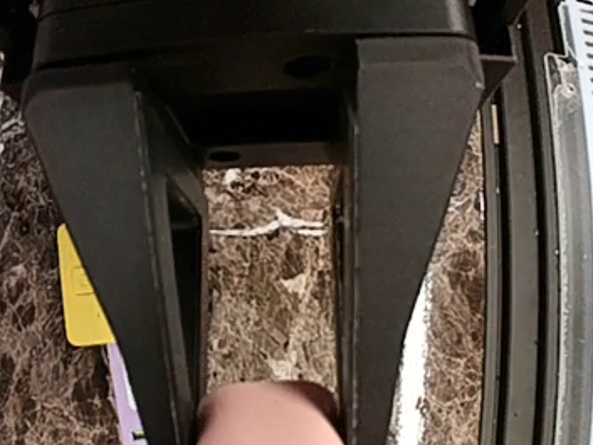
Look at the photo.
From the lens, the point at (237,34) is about 82 millimeters away.
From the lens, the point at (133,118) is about 83 millimeters away.
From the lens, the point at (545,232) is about 377 millimeters away.
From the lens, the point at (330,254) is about 358 millimeters away.
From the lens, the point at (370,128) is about 83 millimeters away.
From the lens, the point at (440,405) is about 347 millimeters away.
